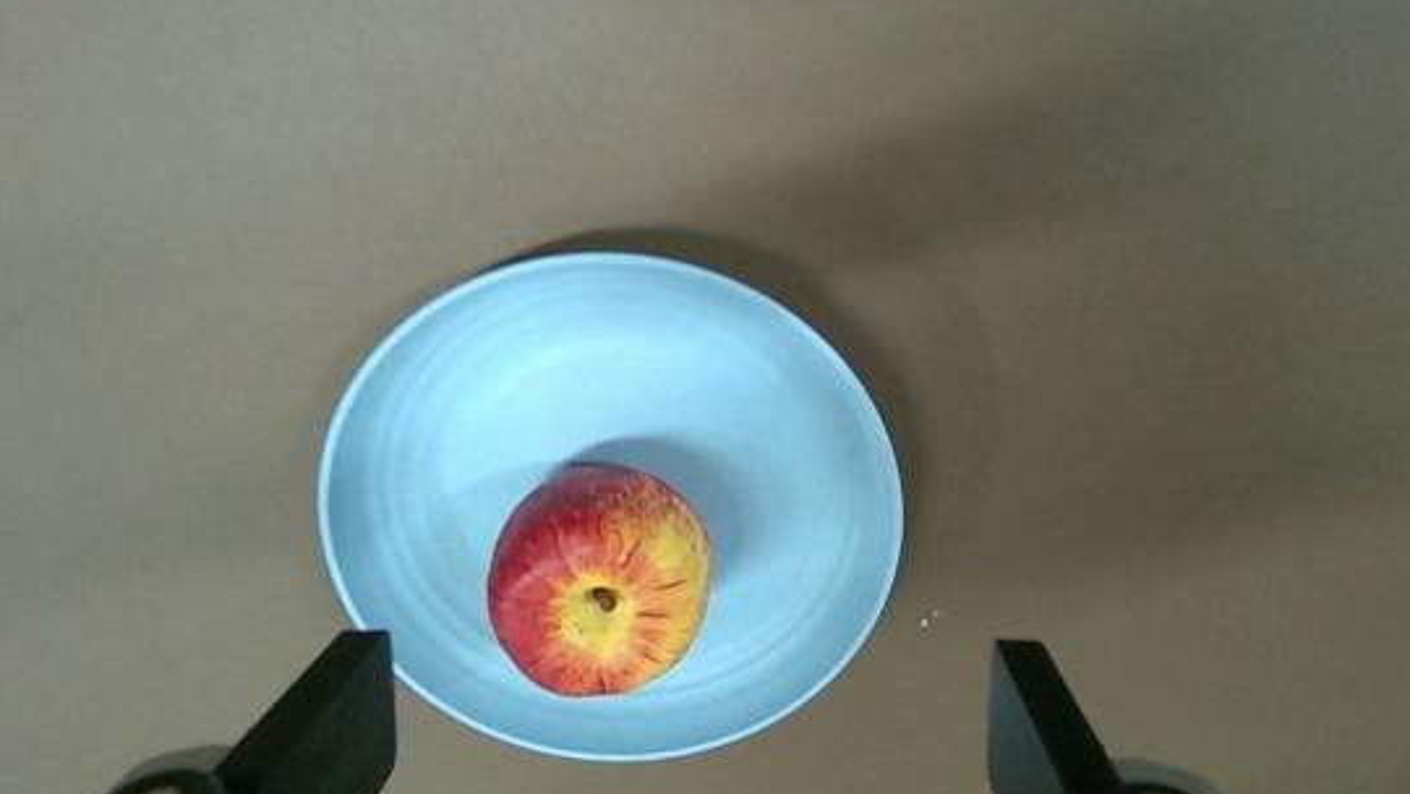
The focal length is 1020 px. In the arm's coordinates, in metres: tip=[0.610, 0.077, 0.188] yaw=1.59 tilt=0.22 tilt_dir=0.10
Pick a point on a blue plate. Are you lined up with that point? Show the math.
Blue plate: at (654, 364)
Going straight down, the gripper lands at: (716, 335)
Gap right in the image ≈ -0.021 m
Gap up in the image ≈ -0.012 m
Image right, in the arm's axes = (cos(yaw), sin(yaw)) = (cos(1.59), sin(1.59)) = (-0.019, 1.000)
Image up, in the arm's axes = (-sin(yaw), cos(yaw)) = (-1.000, -0.019)
Move = gap right × image right + gap up × image up = -0.021 × (-0.019, 1.000) + (-0.012) × (-1.000, -0.019) = (0.012, -0.021) m
New position = tip + move = (0.610, 0.077) + (0.012, -0.021) = (0.622, 0.056) m
Distance to move = √(0.012² + (-0.021)²) = 0.024 m
Lined up (within 0.02 m)? 0.024 ≥ 0.02, so no
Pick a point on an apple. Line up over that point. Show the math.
Apple: at (601, 565)
Going straight down, the gripper lands at: (716, 335)
Gap right in the image ≈ -0.036 m
Gap up in the image ≈ -0.055 m
Image right, in the arm's axes = (cos(yaw), sin(yaw)) = (cos(1.59), sin(1.59)) = (-0.019, 1.000)
Image up, in the arm's axes = (-sin(yaw), cos(yaw)) = (-1.000, -0.019)
Move = gap right × image right + gap up × image up = -0.036 × (-0.019, 1.000) + (-0.055) × (-1.000, -0.019) = (0.056, -0.035) m
New position = tip + move = (0.610, 0.077) + (0.056, -0.035) = (0.666, 0.042) m
Distance to move = √(0.056² + (-0.035)²) = 0.066 m
Already lined up (within 0.02 m)? 0.066 ≥ 0.02, so no
